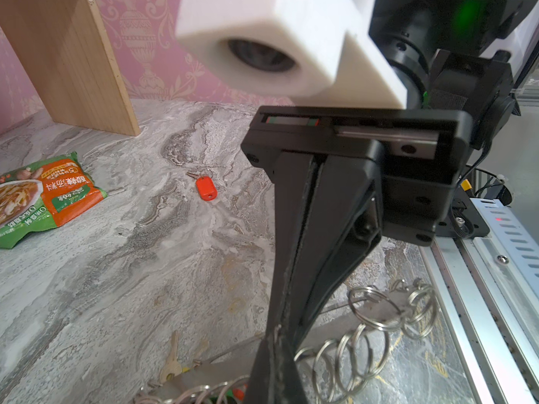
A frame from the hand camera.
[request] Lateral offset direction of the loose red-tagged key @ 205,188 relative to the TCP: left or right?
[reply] Left.
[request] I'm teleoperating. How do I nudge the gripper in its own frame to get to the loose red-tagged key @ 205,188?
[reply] Left by 9.3 centimetres, down by 5.4 centimetres, forward by 26.9 centimetres.
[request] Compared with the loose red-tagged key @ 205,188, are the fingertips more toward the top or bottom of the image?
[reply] Bottom.
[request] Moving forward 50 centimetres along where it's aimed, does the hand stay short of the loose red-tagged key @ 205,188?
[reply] No.
